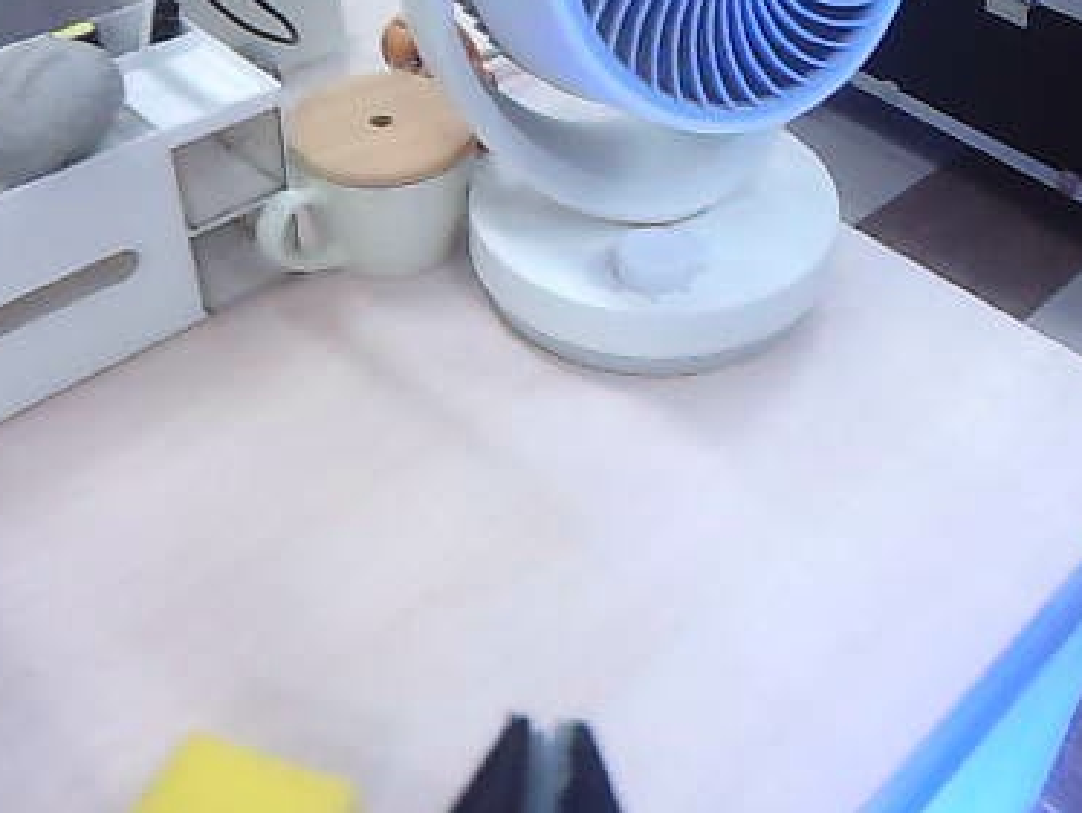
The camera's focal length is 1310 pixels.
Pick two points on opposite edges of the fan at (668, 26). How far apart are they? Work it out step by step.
True span ≈ 23.0 cm
Edge pixels: (423, 53), (898, 1)
Span in pixels = √((898 − 423)² + (53 − 1)²) = 478 px
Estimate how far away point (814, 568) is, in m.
0.592
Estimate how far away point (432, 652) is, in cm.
54.6
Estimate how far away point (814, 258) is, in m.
0.690
